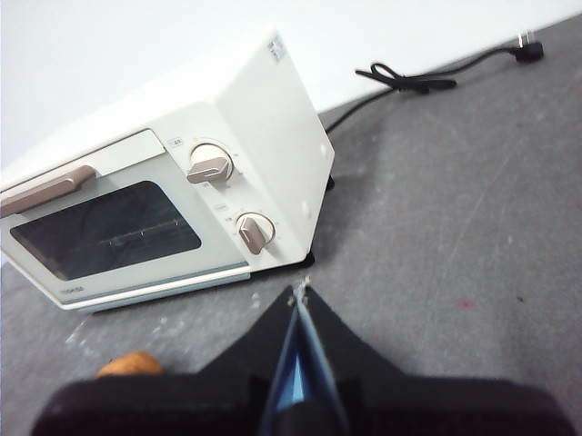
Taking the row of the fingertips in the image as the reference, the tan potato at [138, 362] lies below it.
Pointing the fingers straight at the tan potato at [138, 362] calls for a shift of 13.7 cm to the left and 17.3 cm down.
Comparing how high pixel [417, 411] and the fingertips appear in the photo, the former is lower.
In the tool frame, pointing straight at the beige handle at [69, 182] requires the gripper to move down.
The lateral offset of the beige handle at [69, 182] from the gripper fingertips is 19.9 cm to the left.
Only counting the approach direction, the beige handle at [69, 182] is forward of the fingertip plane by 23.1 cm.
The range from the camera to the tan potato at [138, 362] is 35.5 cm.
